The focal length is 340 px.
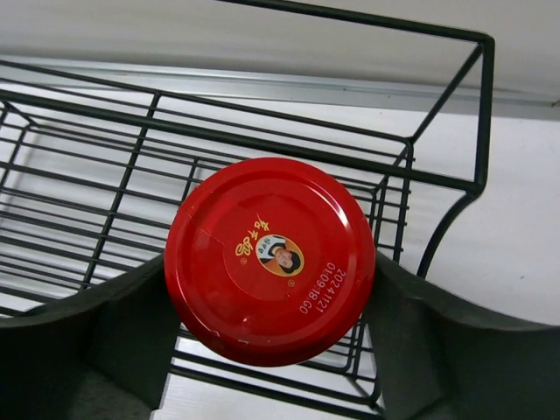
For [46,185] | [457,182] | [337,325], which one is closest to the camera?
[337,325]

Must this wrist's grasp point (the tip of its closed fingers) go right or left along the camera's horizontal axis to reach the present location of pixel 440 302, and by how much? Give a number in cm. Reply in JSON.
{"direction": "right", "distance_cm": 4.3}

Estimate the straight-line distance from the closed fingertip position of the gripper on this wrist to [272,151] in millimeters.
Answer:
44

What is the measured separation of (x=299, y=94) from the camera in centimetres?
44.9

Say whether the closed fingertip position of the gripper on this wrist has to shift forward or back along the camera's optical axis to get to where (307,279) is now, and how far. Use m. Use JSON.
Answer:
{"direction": "back", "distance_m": 0.046}

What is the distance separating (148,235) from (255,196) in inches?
12.35

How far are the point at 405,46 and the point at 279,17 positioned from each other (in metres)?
0.148

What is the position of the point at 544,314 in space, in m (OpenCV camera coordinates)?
(0.273, 0.114, 0.360)

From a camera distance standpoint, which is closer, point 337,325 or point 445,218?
point 337,325

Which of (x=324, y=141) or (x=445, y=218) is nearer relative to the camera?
(x=445, y=218)

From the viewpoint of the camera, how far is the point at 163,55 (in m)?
0.451

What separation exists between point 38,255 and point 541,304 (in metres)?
0.555

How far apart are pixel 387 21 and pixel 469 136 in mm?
303

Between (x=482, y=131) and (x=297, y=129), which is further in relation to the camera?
(x=297, y=129)

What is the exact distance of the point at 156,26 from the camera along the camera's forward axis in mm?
399

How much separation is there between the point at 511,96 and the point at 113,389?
532 mm

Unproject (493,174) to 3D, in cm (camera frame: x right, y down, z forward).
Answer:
(24.5, -3.9, 40.4)

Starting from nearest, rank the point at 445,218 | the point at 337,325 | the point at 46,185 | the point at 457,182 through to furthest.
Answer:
the point at 337,325, the point at 457,182, the point at 445,218, the point at 46,185

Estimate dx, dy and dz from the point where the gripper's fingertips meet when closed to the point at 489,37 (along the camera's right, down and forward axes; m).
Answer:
(0.102, -0.100, 0.013)

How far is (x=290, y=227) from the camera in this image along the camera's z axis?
0.352 feet

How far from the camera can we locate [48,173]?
0.407m

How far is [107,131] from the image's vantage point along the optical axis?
1.390 feet

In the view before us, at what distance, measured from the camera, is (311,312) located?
10.1 cm

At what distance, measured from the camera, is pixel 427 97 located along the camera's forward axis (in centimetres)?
45.0

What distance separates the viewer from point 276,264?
0.342 ft

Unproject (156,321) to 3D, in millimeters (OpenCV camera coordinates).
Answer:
(-42, 37, 110)

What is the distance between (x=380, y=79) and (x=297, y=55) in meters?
0.115
